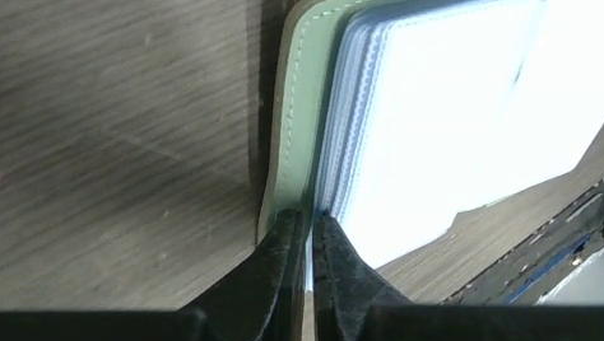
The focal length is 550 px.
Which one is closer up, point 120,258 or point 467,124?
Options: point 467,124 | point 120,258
point 120,258
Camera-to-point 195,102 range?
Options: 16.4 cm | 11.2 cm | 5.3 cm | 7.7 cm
11.2 cm
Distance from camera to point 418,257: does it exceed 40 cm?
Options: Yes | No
No
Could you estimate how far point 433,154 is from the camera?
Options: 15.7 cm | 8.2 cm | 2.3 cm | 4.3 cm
15.7 cm
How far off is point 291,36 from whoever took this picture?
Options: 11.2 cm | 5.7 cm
11.2 cm
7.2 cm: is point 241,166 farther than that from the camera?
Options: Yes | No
Yes
